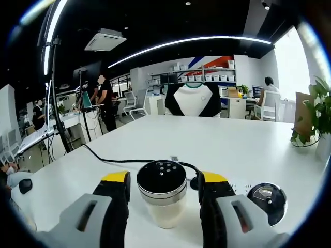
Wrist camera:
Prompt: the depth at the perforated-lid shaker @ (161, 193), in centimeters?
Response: The perforated-lid shaker @ (161, 193) is at a depth of 8.2 cm.

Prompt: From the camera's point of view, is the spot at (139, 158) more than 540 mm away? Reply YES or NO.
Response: NO

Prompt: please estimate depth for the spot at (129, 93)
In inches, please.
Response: In this image, the depth of the spot at (129, 93) is roughly 130.3 in.

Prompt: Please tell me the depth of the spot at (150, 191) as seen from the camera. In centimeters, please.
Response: The estimated depth of the spot at (150, 191) from the camera is 8.4 cm.

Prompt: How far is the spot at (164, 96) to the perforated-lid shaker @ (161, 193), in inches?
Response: A straight line from the spot at (164, 96) to the perforated-lid shaker @ (161, 193) would be 149.0 in long.

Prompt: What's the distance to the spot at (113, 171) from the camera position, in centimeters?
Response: Seen from the camera, the spot at (113, 171) lies at a depth of 27.2 cm.

